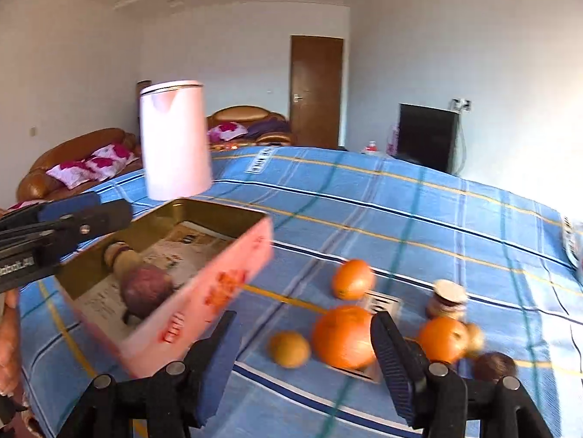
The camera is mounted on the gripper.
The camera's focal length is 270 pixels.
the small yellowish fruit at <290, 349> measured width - 29mm.
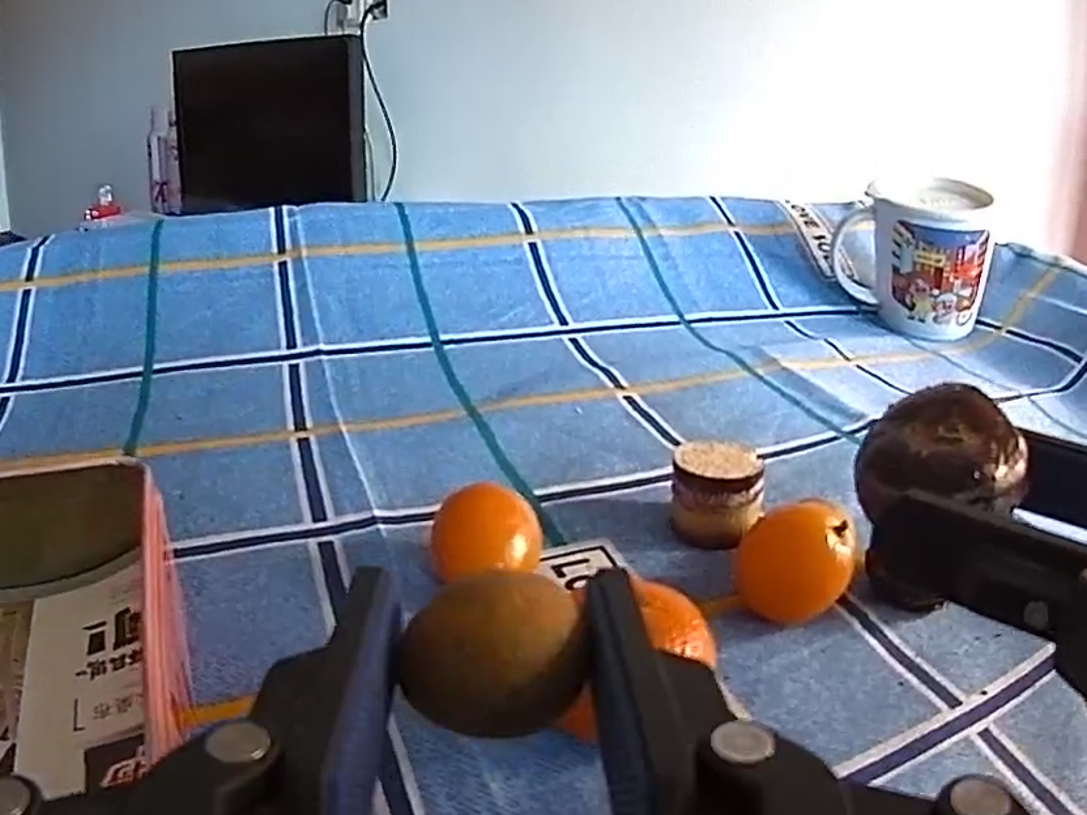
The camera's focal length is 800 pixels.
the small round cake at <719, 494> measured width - 33mm.
